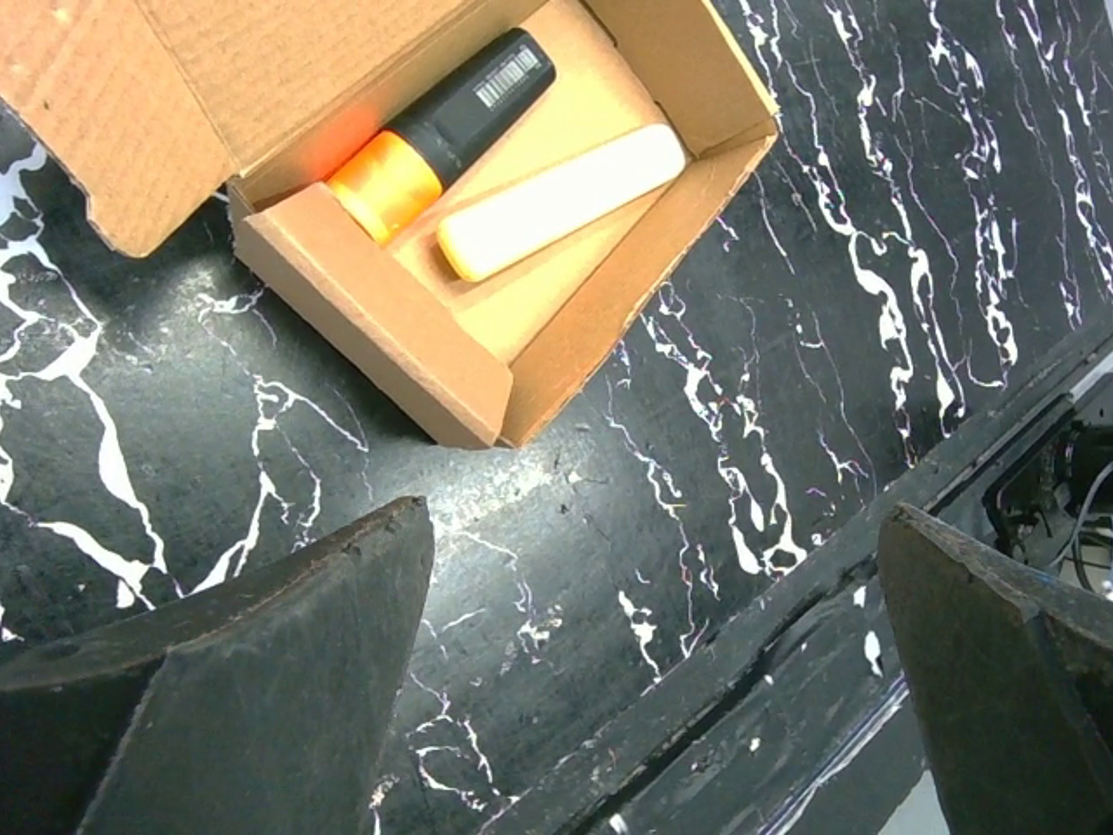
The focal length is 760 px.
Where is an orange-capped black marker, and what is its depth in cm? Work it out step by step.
Pixel: (449, 126)
Opposite edges: (417, 99), (473, 161)
Size in the image = sqrt((473 - 417)**2 + (161 - 99)**2) = 84 px
Physical size ~ 2.7 cm
Depth = focal length * physical size / size in the image = 760 * 2.7 / 84 = 24.4 cm
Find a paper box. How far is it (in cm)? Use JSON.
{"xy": [183, 96], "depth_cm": 16.9}
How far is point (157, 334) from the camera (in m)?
0.222
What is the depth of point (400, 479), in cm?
26.2
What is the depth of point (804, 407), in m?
0.378
